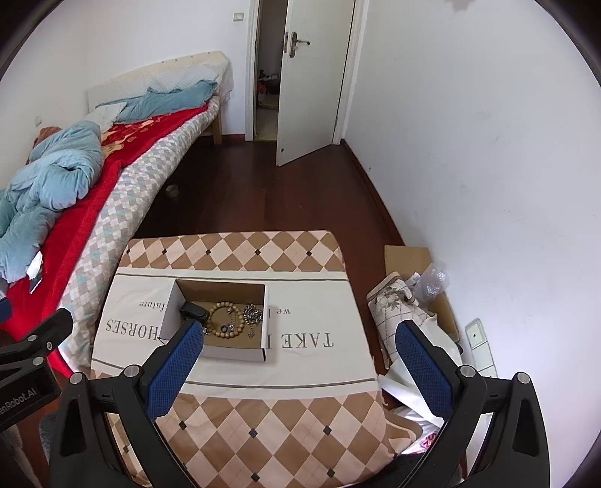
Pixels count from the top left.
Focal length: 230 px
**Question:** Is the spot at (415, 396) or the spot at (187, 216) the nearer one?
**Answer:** the spot at (415, 396)

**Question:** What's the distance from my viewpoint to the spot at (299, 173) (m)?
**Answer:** It's about 1.68 meters away.

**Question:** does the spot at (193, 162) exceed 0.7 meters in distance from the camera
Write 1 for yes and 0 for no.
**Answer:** 1

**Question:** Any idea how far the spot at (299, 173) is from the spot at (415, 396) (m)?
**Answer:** About 1.58 meters, straight-line.

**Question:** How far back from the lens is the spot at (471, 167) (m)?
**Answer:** About 0.64 meters.

